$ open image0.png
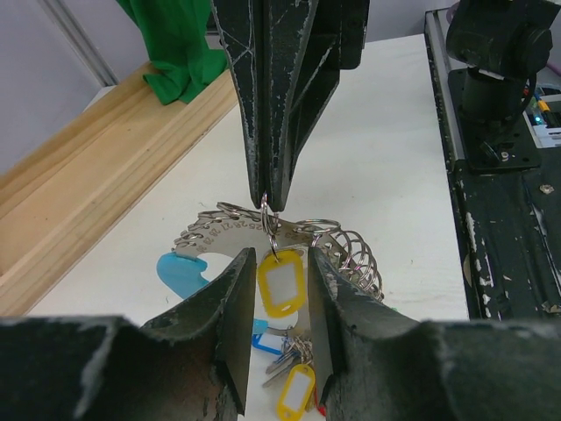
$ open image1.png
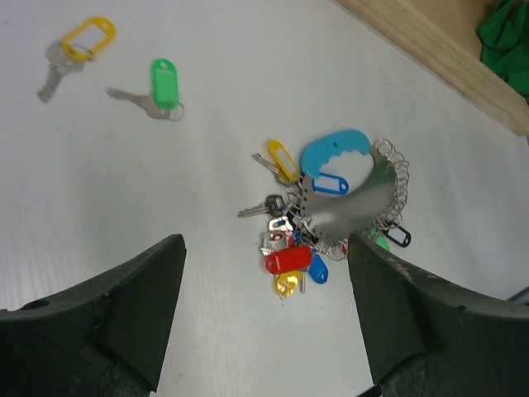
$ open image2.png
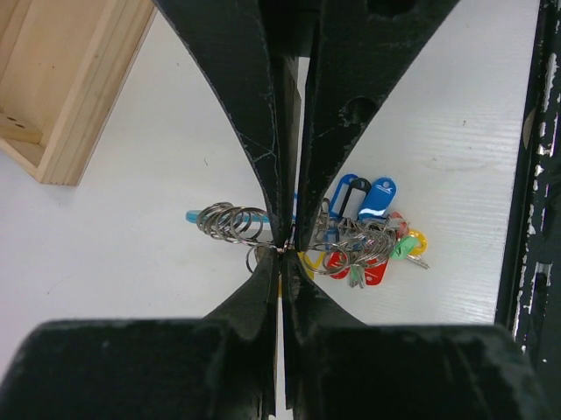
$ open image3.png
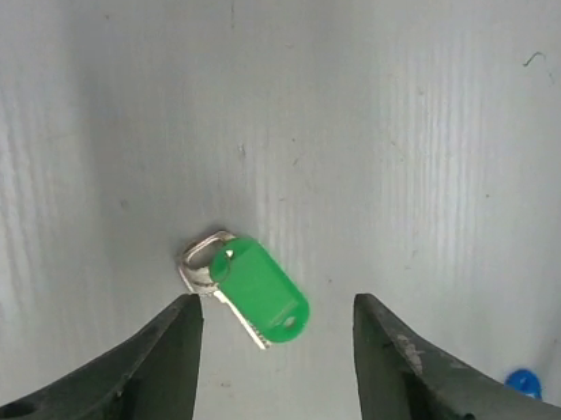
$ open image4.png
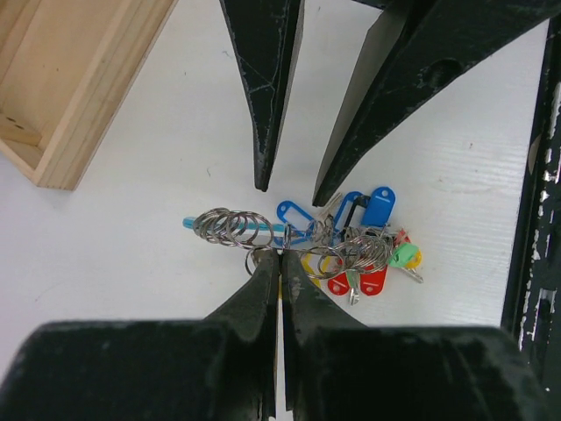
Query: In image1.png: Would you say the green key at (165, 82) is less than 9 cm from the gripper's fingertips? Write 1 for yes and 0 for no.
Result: 0
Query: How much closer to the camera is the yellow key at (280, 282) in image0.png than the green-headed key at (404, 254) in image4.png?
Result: 13.0 cm
